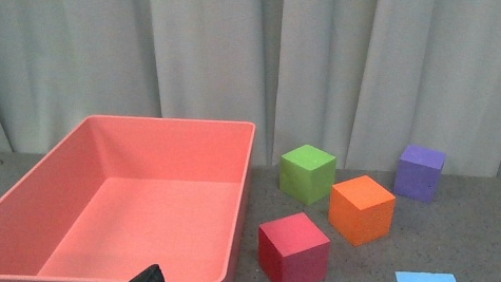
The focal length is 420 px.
the purple cube at (420,166) - width	63 mm
the purple cube at (420,166) depth (from camera)	637 mm
the pink cube at (293,248) to the purple cube at (420,166) straight line	281 mm
